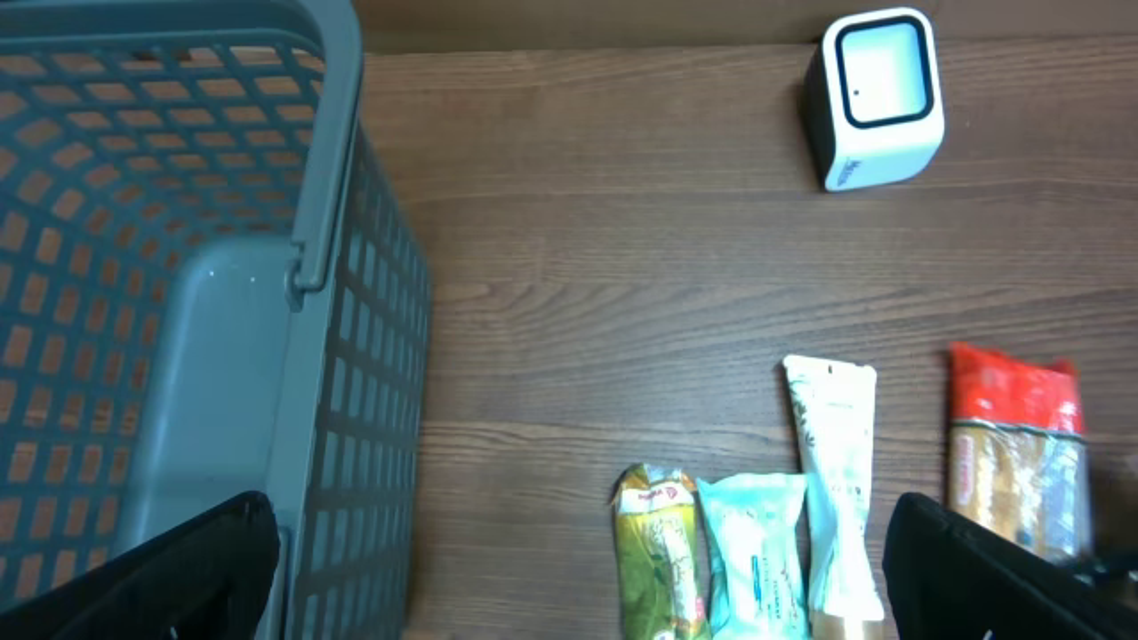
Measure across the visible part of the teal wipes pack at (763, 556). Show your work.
Actual span: about 6.2 cm
Edge pixels: (710, 558), (797, 556)
Apparent span = sqrt((797 - 710)^2 + (558 - 556)^2) = 87 px
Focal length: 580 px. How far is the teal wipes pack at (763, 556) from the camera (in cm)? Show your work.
Distance from the camera = focal length * actual span / apparent span = 580 * 6.2 / 87 = 41.3 cm
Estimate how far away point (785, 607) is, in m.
0.404
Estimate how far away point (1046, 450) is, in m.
0.424
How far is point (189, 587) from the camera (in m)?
0.073
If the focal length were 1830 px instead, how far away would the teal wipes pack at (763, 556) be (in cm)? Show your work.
Distance from the camera = focal length * actual span / apparent span = 1830 * 6.2 / 87 = 130.4 cm
